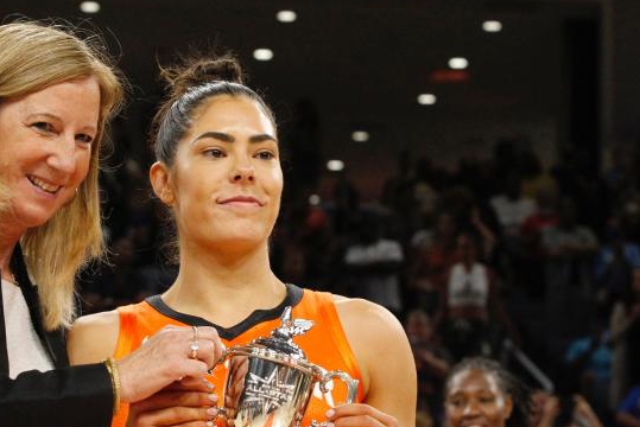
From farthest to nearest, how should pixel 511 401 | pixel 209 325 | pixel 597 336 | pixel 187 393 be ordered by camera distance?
pixel 597 336 > pixel 511 401 > pixel 209 325 > pixel 187 393

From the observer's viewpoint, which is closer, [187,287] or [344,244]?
[187,287]

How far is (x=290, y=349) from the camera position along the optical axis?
101 inches

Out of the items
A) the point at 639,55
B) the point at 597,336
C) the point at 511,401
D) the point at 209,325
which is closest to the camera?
the point at 209,325

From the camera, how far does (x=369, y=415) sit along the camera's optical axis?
8.22 ft

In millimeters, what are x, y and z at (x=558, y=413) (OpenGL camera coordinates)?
(1701, -1427, -11039)

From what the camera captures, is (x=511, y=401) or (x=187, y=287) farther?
(x=511, y=401)

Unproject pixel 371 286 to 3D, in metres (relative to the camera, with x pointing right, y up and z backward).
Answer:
(0.42, -0.61, -12.78)

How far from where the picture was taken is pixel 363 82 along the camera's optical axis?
20.5m

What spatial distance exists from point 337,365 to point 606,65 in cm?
1516

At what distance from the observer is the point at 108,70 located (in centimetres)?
264

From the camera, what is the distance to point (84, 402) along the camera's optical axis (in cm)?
225

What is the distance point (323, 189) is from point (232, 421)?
44.8ft

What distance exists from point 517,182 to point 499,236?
3.37 ft

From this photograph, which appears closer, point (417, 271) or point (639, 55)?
point (417, 271)

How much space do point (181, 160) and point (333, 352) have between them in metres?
0.48

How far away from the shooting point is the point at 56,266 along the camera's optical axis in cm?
272

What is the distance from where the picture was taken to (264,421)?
8.38ft

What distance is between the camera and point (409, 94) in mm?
20839

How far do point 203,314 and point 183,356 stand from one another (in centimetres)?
59

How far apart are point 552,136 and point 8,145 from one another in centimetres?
1914

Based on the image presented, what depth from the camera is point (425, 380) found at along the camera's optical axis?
430 inches

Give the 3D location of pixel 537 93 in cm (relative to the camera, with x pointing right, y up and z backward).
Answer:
(286, 159, -2039)
